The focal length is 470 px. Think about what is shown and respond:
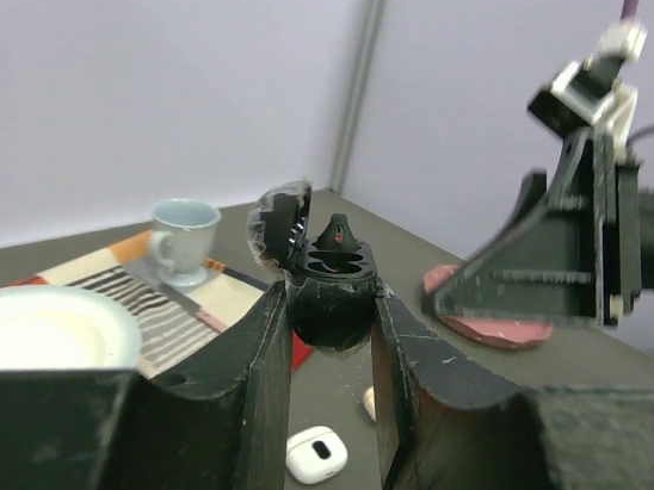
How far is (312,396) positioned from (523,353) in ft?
1.036

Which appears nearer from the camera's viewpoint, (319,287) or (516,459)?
(516,459)

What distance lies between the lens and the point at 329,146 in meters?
1.059

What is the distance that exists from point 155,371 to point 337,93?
2.374ft

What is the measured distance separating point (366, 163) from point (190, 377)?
100.8 centimetres

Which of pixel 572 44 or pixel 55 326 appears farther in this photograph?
pixel 572 44

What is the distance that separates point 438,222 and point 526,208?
67.8cm

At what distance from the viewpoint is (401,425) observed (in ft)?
0.236

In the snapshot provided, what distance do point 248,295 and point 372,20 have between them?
2.164 feet

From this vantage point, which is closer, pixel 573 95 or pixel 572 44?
pixel 573 95

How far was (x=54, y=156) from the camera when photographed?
642 mm

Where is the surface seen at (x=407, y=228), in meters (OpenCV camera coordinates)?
(0.175, -0.037, 1.015)

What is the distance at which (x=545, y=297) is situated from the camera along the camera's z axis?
0.799ft

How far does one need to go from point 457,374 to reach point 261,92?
847 millimetres

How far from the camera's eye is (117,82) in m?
0.661

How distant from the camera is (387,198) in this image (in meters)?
1.036

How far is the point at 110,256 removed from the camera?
2.011ft

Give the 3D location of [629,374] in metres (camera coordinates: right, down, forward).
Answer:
(0.414, 0.178, 0.634)

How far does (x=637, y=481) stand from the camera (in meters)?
0.029

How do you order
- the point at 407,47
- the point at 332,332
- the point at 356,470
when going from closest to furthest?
the point at 332,332, the point at 356,470, the point at 407,47

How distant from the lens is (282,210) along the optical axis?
11.6 cm

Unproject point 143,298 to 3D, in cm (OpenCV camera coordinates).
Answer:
(-22.4, 6.5, 57.1)

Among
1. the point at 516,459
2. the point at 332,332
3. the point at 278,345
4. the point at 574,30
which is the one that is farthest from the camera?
the point at 574,30
